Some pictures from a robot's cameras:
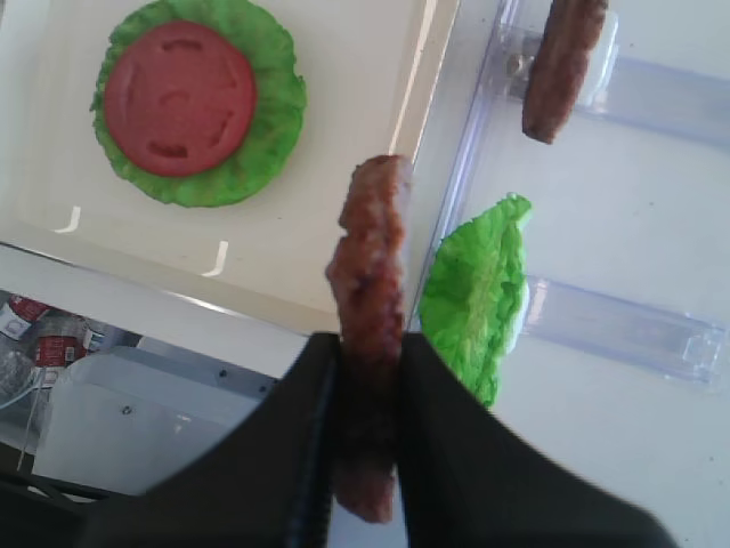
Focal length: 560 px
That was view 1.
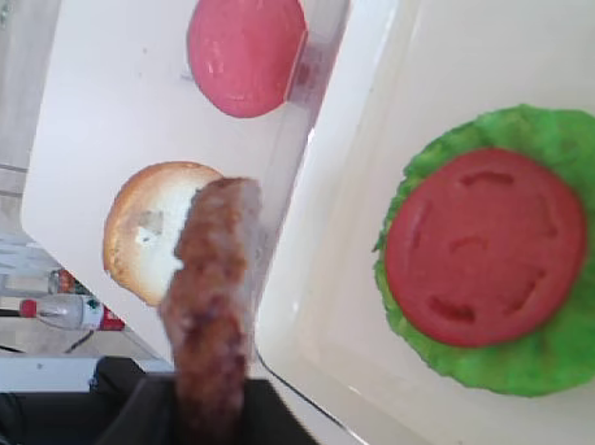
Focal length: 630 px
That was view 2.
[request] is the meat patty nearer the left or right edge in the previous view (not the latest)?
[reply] right
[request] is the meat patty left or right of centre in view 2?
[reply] left
